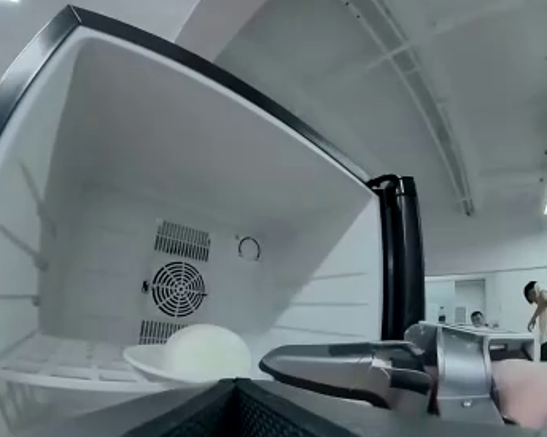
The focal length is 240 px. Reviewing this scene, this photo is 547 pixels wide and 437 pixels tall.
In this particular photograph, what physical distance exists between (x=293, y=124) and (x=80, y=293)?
0.305 metres

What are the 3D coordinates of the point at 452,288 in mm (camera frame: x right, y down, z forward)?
(4174, 1407, 4896)

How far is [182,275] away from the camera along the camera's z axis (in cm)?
31.5

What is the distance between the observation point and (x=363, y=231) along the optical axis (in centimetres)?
32.4

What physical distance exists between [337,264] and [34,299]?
36.6 centimetres

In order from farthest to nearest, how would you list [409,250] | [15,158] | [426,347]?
1. [409,250]
2. [426,347]
3. [15,158]

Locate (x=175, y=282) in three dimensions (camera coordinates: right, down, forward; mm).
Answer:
(-135, 87, 306)

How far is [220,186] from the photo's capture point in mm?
301

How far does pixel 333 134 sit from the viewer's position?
10.623 ft

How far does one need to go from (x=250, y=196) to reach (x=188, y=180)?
0.084 metres

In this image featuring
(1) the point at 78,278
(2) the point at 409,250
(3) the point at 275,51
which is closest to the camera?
(1) the point at 78,278

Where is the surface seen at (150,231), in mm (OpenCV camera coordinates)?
(-171, 13, 307)

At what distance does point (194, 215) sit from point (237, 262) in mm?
107

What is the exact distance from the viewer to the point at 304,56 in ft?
7.475

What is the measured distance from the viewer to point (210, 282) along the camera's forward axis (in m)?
0.347

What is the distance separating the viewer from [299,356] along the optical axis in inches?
5.83

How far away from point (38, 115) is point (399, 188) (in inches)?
14.80

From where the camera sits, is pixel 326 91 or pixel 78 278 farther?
pixel 326 91

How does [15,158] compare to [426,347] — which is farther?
[426,347]

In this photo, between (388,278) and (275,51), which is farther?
(275,51)

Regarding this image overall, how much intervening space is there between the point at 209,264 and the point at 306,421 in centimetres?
31.3

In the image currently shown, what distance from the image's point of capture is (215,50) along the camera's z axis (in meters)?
1.015

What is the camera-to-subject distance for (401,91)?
2520 mm
